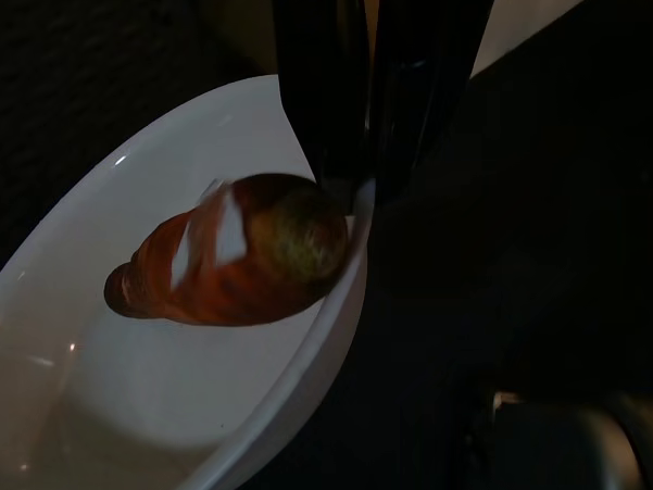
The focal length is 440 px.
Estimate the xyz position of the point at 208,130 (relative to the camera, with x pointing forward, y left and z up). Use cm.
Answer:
(17.5, 4.7, 4.5)

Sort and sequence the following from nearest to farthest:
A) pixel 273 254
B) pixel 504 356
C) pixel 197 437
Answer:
pixel 273 254
pixel 197 437
pixel 504 356

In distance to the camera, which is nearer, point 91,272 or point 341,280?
point 341,280

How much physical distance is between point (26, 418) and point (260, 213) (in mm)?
143

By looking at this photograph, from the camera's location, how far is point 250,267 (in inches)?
3.17

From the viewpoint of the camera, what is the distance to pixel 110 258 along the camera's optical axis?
190mm

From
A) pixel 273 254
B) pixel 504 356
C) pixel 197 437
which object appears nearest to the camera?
pixel 273 254

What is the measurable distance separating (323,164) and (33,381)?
6.15 inches

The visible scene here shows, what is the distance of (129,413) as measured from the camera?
157 millimetres

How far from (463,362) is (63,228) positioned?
0.322m

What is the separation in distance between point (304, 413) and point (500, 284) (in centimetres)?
37.2

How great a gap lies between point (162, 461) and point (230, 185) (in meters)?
0.102

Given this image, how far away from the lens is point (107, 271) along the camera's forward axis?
189mm

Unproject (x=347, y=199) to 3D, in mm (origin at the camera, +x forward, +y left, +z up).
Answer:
(88, -4, 9)

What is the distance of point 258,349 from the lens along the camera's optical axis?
0.452 ft

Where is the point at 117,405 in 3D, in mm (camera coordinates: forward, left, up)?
(160, 76, -59)

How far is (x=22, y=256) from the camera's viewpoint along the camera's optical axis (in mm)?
178

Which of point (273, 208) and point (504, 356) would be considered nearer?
point (273, 208)

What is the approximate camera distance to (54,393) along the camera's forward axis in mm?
168

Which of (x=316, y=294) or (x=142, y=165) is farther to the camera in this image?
(x=142, y=165)

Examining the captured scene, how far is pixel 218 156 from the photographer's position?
0.578ft

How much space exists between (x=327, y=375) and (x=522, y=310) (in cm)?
36.6

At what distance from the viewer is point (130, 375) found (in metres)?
0.164
